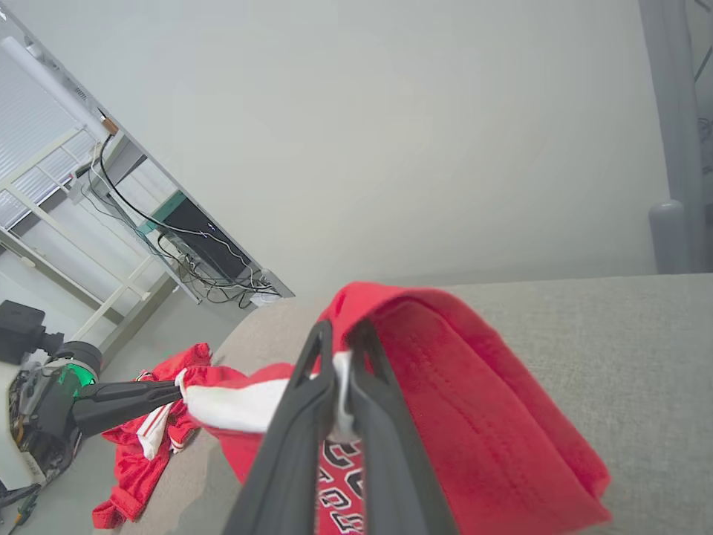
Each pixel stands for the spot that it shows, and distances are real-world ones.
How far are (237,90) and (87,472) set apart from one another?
1.583 m

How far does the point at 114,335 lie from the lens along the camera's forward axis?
224.8 cm

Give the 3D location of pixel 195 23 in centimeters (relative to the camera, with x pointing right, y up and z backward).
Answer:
(-25.3, 38.2, -58.1)

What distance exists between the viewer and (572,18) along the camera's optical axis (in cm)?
39.3

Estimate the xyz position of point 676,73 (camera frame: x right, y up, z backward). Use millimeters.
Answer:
(326, 197, -388)

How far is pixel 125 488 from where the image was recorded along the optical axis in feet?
1.441

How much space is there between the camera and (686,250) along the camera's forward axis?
1.630 ft

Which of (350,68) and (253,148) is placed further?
(253,148)

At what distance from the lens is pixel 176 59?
65.0 centimetres

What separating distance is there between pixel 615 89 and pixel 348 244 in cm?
53.4

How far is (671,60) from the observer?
1.255 feet

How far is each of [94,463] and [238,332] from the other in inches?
51.44

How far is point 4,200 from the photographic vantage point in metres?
1.910

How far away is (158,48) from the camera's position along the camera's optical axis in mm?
650

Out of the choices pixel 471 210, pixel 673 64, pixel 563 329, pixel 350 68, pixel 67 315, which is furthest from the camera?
pixel 67 315

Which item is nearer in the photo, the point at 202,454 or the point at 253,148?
the point at 202,454

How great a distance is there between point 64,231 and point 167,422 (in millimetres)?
2256

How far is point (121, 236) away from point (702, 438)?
2.721 metres

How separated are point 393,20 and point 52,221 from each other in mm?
2403

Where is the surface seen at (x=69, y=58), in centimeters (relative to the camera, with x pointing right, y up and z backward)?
(-61.9, 45.3, -77.0)

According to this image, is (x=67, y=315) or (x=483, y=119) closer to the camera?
(x=483, y=119)

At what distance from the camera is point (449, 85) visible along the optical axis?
1.622ft

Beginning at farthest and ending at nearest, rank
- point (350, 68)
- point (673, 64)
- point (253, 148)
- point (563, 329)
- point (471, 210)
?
point (253, 148), point (471, 210), point (350, 68), point (673, 64), point (563, 329)
